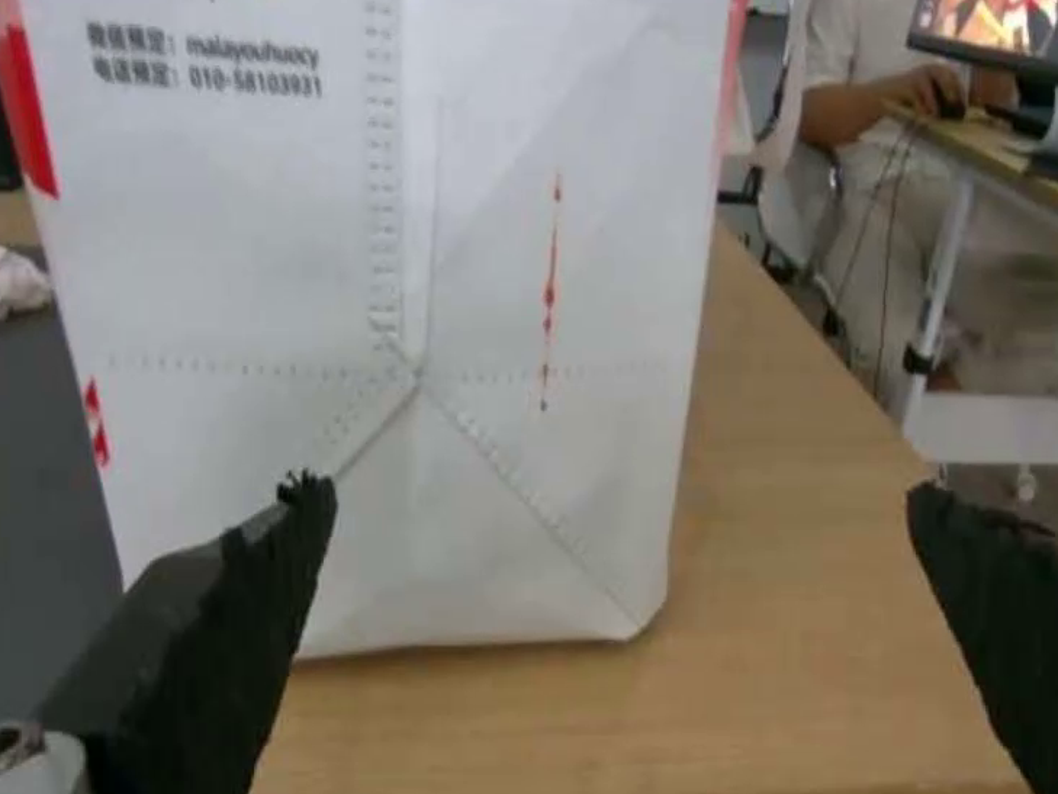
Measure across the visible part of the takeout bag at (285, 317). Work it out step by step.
Physical size ~ 20.4 cm
Endpoints: (63, 317), (698, 317)
Apparent size = 698 - 63 = 635 px
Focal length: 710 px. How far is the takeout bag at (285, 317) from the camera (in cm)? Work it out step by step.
Distance = focal length * physical size / apparent size = 710 * 20.4 / 635 = 22.8 cm
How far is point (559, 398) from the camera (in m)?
0.243
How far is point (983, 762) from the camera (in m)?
0.288
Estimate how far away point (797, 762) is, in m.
0.283
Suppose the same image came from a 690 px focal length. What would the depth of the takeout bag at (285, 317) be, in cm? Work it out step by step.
Distance = focal length * physical size / apparent size = 690 * 20.4 / 635 = 22.2 cm
